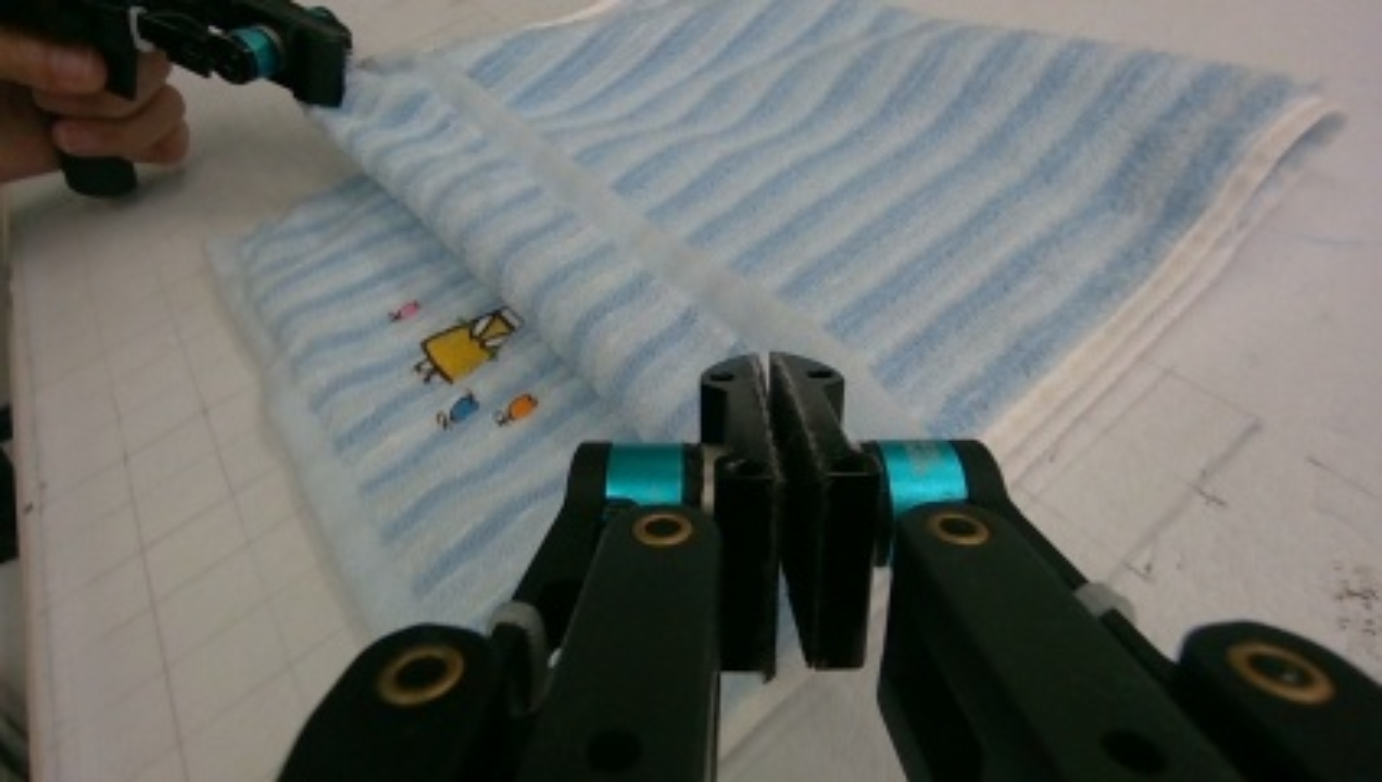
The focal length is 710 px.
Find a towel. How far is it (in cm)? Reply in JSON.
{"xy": [933, 203], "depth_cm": 21.1}
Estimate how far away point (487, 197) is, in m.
0.228
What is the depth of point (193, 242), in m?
0.274
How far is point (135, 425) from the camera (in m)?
0.211
